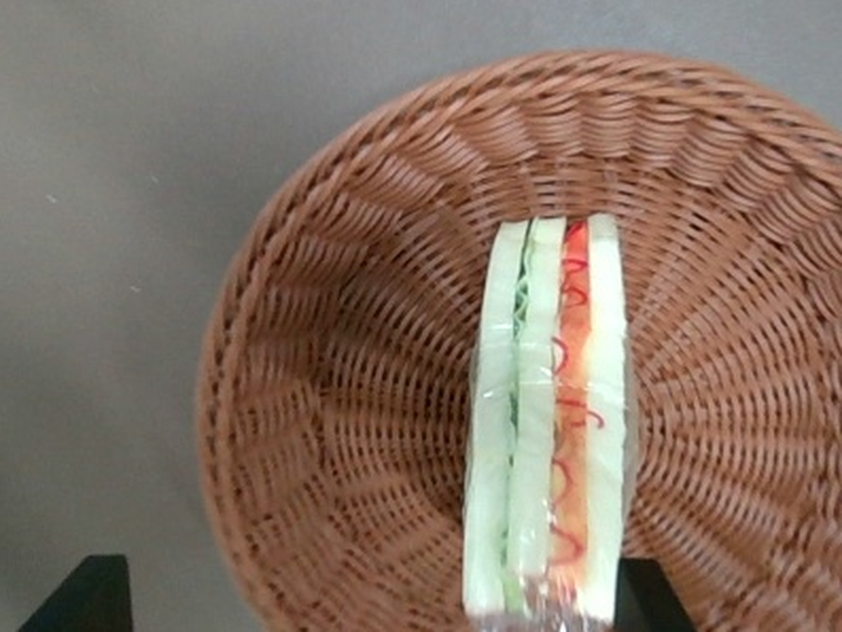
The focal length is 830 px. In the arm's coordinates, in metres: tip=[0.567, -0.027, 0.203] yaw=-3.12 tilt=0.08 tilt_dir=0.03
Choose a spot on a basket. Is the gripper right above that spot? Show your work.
Basket: pixel (327, 423)
Going straight down, the gripper lands at: (446, 356)
Gap right in the image ≈ -0.053 m
Gap up in the image ≈ -0.031 m
Image right, in the arm's axes = (cos(yaw), sin(yaw)) = (cos(-3.12), sin(-3.12)) = (-1.000, -0.022)
Image up, in the arm's axes = (-sin(yaw), cos(yaw)) = (0.022, -1.000)
Move = gap right × image right + gap up × image up = -0.053 × (-1.000, -0.022) + (-0.031) × (0.022, -1.000) = (0.052, 0.032) m
New position = tip + move = (0.567, -0.027) + (0.052, 0.032) = (0.619, 0.005) m
Length of the move = √(0.052² + 0.032²) = 0.061 m
Lined up (within 0.02 m)? 0.061 ≥ 0.02, so no
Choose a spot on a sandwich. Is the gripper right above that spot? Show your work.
Sandwich: pixel (554, 423)
Going straight down, the gripper lands at: (446, 356)
Gap right in the image ≈ 0.041 m
Gap up in the image ≈ -0.003 m
Image right, in the arm's axes = (cos(yaw), sin(yaw)) = (cos(-3.12), sin(-3.12)) = (-1.000, -0.022)
Image up, in the arm's axes = (-sin(yaw), cos(yaw)) = (0.022, -1.000)
Move = gap right × image right + gap up × image up = 0.041 × (-1.000, -0.022) + (-0.003) × (0.022, -1.000) = (-0.041, 0.002) m
New position = tip + move = (0.567, -0.027) + (-0.041, 0.002) = (0.526, -0.025) m
Length of the move = √((-0.041)² + 0.002²) = 0.041 m
Lined up (within 0.02 m)? 0.041 ≥ 0.02, so no
